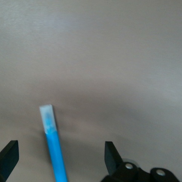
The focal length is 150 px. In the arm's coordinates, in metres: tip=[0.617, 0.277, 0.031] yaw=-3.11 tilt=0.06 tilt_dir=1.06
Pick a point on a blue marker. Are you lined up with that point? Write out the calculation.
Blue marker: at (54, 149)
Where the gripper would land: (65, 132)
Gap right in the image ~ -0.015 m
Gap up in the image ~ -0.022 m
Image right, in the arm's axes = (cos(yaw), sin(yaw)) = (cos(-3.11), sin(-3.11)) = (-1.000, -0.032)
Image up, in the arm's axes = (-sin(yaw), cos(yaw)) = (0.032, -1.000)
Move = gap right * image right + gap up * image up = -0.015 * (-1.000, -0.032) + (-0.022) * (0.032, -1.000) = (0.014, 0.022) m
Target = tip + move = (0.617, 0.277) + (0.014, 0.022) = (0.631, 0.299) m
Length of the move = sqrt(0.014**2 + 0.022**2) = 0.026 m
Lined up (within 0.02 m)? 0.026 >= 0.02, so no
